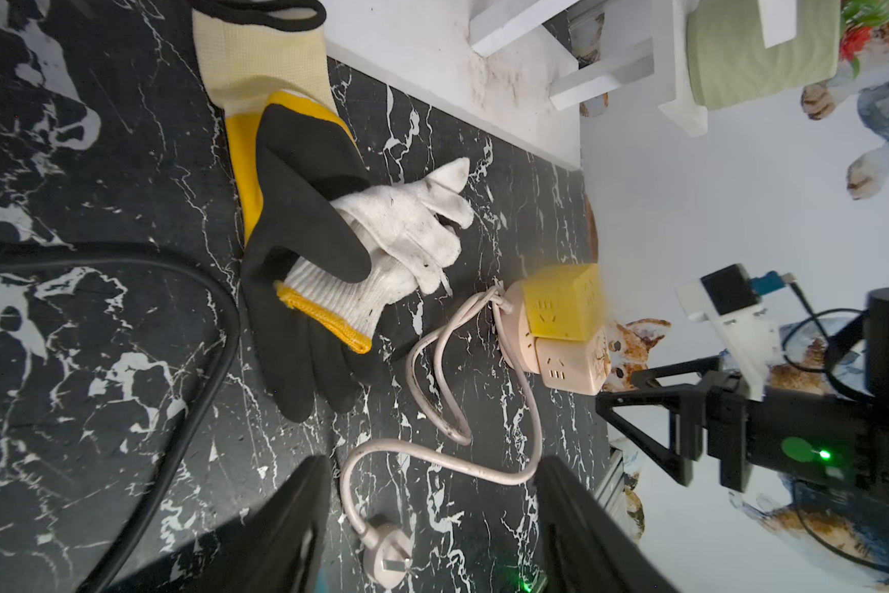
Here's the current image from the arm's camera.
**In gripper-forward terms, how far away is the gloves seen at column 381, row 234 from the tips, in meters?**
0.168 meters

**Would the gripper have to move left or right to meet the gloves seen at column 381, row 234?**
left

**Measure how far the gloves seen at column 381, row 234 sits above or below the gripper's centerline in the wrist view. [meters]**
up 0.006 meters

